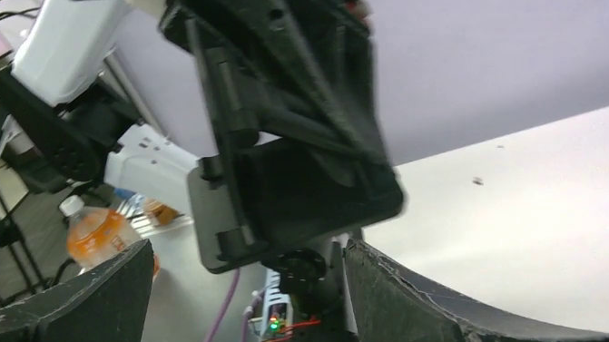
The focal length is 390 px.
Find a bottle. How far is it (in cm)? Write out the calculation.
Pixel: (101, 231)
Endpoints: (66, 243), (115, 211)
Size in pixels = sqrt((115 - 66)**2 + (243 - 211)**2) = 59 px
True size ~ 9.2 cm
Depth = focal length * true size / size in pixels = 390 * 9.2 / 59 = 60.8 cm
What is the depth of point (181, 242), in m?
0.767
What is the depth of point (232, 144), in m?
0.181
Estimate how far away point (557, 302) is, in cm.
38.9
